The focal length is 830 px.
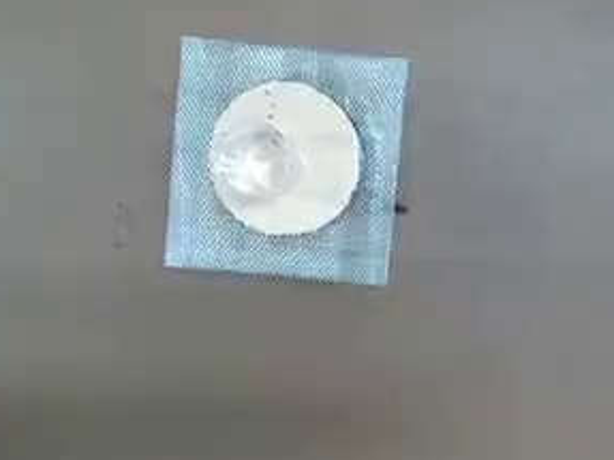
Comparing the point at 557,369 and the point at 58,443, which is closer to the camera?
the point at 557,369

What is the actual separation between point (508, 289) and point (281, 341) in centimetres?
16.8

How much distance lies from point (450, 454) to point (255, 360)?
159 mm

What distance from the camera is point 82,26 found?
61.7 centimetres

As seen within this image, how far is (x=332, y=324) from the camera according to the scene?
1.969 ft

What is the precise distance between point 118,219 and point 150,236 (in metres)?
0.026

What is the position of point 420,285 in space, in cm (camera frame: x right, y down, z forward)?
(8.1, 4.0, 58.9)

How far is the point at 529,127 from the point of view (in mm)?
571

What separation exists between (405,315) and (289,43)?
205mm

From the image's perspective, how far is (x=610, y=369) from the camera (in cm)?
56.9

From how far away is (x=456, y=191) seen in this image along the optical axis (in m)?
0.581

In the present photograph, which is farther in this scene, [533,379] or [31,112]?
[31,112]

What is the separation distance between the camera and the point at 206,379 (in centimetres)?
61.7

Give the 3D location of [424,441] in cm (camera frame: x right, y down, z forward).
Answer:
(8.6, 15.6, 59.4)

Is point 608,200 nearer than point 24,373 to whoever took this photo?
Yes

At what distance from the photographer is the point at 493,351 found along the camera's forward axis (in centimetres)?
58.2

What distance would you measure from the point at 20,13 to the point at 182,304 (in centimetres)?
22.9

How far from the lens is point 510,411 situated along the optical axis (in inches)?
22.93

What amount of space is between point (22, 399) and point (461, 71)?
0.400 metres

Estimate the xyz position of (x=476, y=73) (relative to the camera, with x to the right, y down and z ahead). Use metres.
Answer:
(0.117, -0.107, 0.575)

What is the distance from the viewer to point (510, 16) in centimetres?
56.9
